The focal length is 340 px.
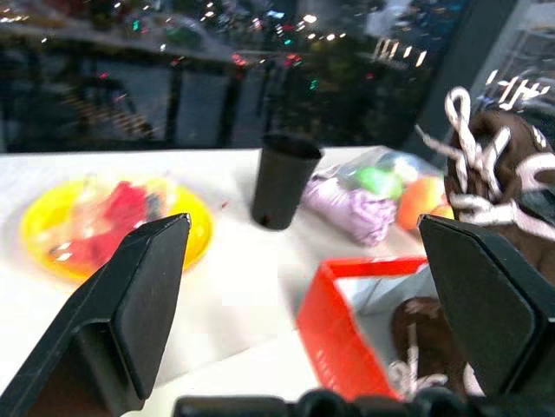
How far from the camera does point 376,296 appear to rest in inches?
13.59

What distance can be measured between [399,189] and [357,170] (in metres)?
0.088

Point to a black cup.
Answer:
[280,181]

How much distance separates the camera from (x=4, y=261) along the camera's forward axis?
11.80 inches

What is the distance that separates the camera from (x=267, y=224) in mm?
451

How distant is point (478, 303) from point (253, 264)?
0.329m

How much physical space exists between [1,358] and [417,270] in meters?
0.356

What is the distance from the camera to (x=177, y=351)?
10.98 inches

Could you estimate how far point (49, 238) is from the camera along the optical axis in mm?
322

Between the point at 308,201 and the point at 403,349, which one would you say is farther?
the point at 308,201

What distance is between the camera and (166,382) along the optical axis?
25.4 cm

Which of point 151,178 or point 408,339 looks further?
point 151,178

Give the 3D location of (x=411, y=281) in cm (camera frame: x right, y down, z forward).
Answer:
(13.7, 7.3, 35.1)

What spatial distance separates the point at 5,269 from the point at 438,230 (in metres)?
0.348

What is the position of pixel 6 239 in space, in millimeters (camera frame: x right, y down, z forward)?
(-258, 28, 319)

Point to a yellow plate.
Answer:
(194,227)

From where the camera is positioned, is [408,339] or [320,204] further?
[320,204]

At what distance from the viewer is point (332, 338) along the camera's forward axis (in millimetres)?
277

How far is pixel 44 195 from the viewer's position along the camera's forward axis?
360 millimetres
